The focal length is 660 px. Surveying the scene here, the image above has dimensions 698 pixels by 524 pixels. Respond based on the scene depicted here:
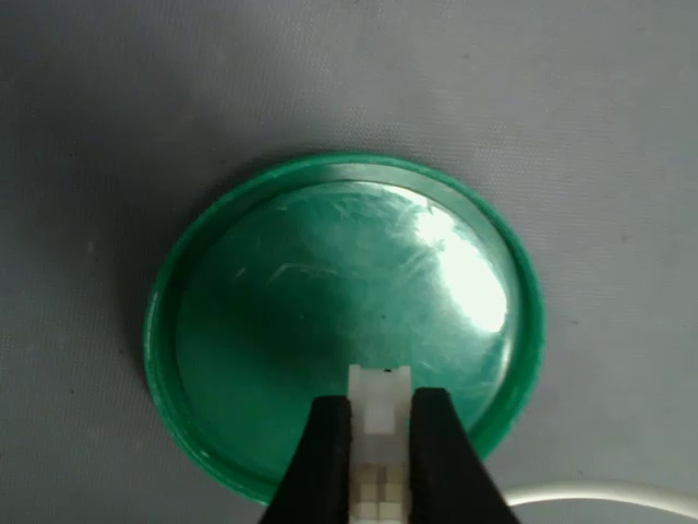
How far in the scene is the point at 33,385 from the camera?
0.151m

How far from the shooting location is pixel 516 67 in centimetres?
13.7

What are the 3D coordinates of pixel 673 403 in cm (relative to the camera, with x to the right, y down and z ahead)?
(8.1, 3.6, 16.8)

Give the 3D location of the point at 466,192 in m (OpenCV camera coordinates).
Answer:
(0.025, -0.015, 0.141)

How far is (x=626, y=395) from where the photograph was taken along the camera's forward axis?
16.6 cm

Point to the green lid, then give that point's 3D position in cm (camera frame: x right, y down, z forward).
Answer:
[326, 318], at (-0.5, 1.3, 14.9)

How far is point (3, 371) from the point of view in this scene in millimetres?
149

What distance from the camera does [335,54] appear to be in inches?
5.22

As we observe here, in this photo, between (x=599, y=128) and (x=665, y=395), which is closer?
(x=599, y=128)

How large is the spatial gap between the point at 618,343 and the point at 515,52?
74 mm

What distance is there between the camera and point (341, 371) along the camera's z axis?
0.504 feet

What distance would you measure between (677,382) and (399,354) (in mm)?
72

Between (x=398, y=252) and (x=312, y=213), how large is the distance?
21 mm

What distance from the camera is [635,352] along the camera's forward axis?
6.38 inches

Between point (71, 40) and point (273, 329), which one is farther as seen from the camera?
point (273, 329)

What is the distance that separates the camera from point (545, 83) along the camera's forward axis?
13.8 centimetres

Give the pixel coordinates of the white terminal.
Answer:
(377,406)

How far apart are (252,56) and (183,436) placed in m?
0.086

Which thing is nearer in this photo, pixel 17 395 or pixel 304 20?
pixel 304 20
